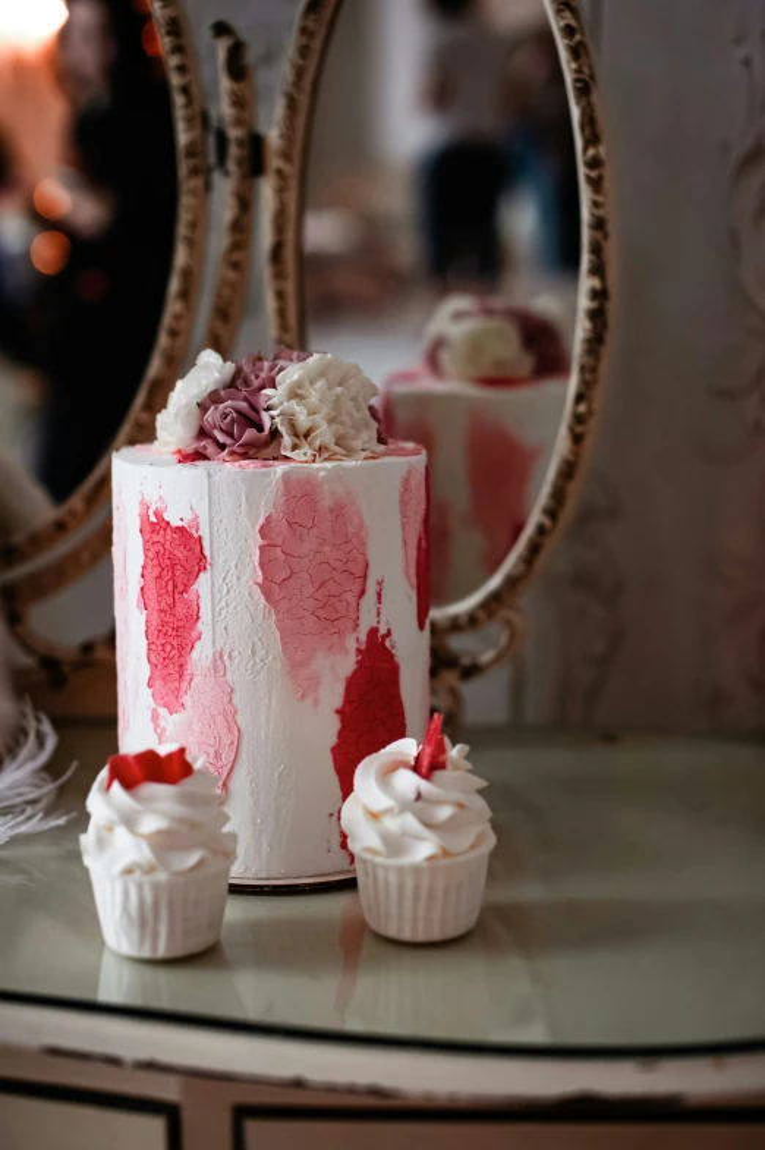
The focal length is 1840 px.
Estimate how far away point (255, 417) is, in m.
0.90
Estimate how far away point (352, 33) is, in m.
1.10
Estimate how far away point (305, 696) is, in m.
0.90
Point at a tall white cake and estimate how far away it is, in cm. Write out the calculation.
Position in the image: (271, 630)
Edges: (223, 392), (298, 876)
Apparent span = √((298 - 223)² + (876 - 392)²) = 490 px
True span ≈ 24.1 cm
Depth = focal length · true span / apparent span = 1840 · 24.1 / 490 = 90.5 cm
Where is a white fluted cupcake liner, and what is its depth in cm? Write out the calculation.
Position in the image: (424, 895)
Edges: (361, 901), (485, 885)
Apparent span = √((485 - 361)² + (901 - 885)²) = 125 px
True span ≈ 5.9 cm
Depth = focal length · true span / apparent span = 1840 · 5.9 / 125 = 86.8 cm
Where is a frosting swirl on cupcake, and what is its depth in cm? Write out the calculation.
Position in the image: (415, 807)
Edges: (343, 804), (488, 808)
Apparent span = √((488 - 343)² + (808 - 804)²) = 145 px
True span ≈ 6.8 cm
Depth = focal length · true span / apparent span = 1840 · 6.8 / 145 = 86.3 cm
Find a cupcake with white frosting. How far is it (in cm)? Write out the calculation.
Position in the image: (419, 838)
Edges: (425, 940), (431, 720)
Apparent span = √((431 - 425)² + (940 - 720)²) = 220 px
True span ≈ 10.3 cm
Depth = focal length · true span / apparent span = 1840 · 10.3 / 220 = 86.1 cm
